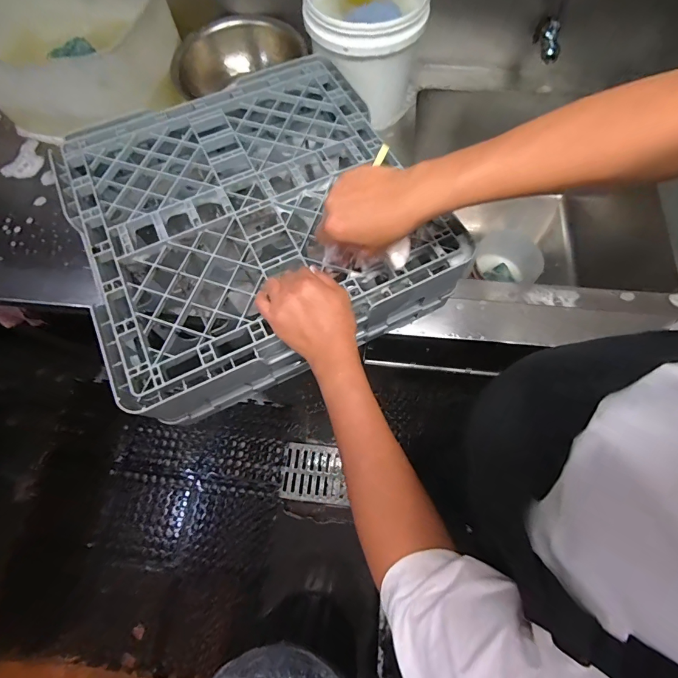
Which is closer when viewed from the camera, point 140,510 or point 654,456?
point 654,456

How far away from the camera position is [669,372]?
9.74 inches

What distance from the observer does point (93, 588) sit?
118.3 cm

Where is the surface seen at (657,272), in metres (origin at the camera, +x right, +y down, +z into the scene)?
(0.718, -0.150, 0.842)

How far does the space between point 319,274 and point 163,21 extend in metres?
0.72

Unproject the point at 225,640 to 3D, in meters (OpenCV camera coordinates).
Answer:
(-0.382, 1.009, 1.251)

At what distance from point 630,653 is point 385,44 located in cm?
78.6

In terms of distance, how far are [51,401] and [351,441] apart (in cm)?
147.6

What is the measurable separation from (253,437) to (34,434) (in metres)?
0.78

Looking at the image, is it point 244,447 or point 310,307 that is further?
point 244,447

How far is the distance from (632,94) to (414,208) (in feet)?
0.59

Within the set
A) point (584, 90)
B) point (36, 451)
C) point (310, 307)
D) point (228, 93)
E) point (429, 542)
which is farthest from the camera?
point (36, 451)

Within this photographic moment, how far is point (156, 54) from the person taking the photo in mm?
808

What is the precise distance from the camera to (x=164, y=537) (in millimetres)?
1261

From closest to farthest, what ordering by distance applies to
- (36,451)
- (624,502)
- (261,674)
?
(624,502) < (261,674) < (36,451)

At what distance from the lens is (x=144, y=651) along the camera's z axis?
1146 millimetres

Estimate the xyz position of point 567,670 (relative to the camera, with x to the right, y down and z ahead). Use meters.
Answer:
(0.120, 0.173, 0.195)

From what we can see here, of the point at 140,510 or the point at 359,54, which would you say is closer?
the point at 359,54

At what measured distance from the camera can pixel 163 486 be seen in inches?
52.15

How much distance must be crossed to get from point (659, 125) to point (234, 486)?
55.78 inches

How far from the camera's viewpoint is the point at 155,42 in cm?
79.0

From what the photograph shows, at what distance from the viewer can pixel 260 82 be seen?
0.64 m

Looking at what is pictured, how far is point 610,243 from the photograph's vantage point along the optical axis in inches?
33.69
